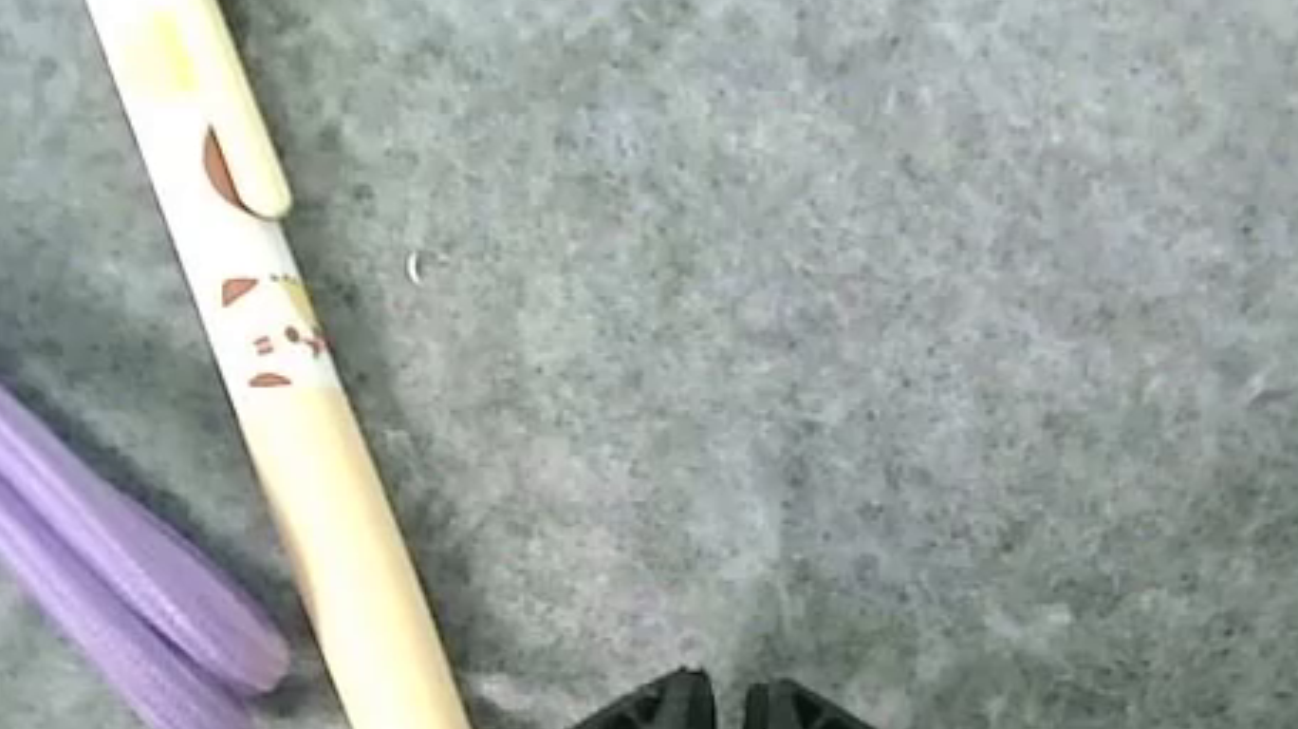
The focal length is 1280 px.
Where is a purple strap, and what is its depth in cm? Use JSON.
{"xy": [175, 636], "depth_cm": 12.6}
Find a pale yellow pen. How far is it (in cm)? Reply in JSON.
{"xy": [217, 180], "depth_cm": 13.7}
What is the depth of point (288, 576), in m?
0.140
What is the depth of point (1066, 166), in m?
0.144
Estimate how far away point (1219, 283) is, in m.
0.143
